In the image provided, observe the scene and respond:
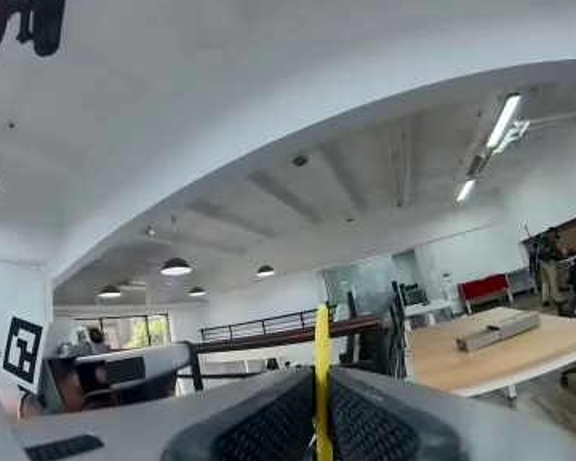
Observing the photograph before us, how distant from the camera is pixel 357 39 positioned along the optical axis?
1388 mm

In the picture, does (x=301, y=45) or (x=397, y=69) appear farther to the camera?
(x=301, y=45)

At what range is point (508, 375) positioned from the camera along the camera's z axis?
0.51m

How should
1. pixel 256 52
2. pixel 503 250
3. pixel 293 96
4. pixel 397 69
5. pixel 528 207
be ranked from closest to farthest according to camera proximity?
pixel 397 69 < pixel 293 96 < pixel 256 52 < pixel 528 207 < pixel 503 250

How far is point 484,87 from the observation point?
1078 mm

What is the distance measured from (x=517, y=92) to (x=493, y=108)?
0.86 metres

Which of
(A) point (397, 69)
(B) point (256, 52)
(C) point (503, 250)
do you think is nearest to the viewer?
(A) point (397, 69)

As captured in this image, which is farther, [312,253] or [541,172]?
[312,253]

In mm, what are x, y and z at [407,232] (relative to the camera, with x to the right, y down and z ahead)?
(3379, 37, 6341)

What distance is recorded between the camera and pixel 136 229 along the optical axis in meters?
2.28

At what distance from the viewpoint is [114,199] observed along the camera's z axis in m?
2.35

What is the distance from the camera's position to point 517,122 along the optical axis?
7.489 ft

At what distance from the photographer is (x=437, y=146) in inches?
154.42

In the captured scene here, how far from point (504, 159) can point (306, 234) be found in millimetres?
5739

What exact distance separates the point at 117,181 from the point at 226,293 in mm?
5823

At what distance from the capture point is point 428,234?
6041mm

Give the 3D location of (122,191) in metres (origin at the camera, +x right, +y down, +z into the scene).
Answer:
(-1.702, -0.416, 2.290)

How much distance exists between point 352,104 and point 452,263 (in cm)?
608.1

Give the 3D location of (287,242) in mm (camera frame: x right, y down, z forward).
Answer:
(-33, 386, 7793)

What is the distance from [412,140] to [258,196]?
10.793 feet

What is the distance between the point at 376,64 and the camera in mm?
1279

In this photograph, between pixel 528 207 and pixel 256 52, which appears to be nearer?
pixel 256 52

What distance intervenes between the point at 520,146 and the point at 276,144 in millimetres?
5264
